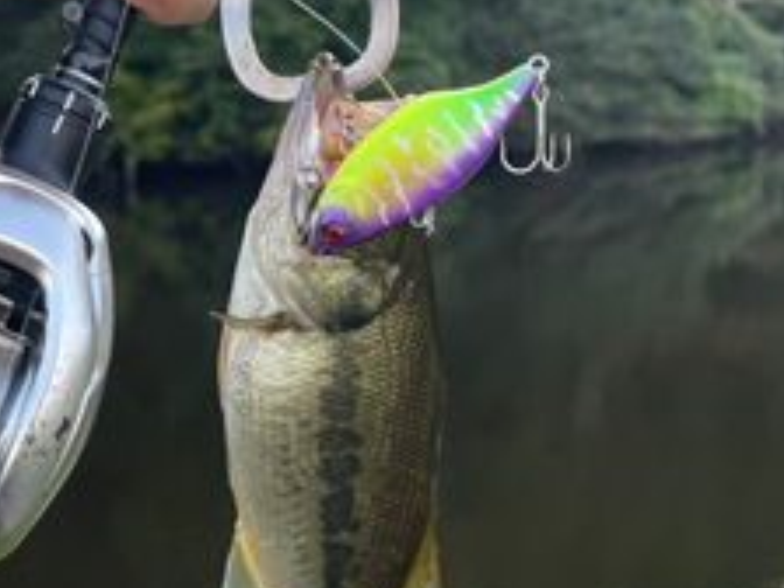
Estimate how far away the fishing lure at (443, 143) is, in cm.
27.9
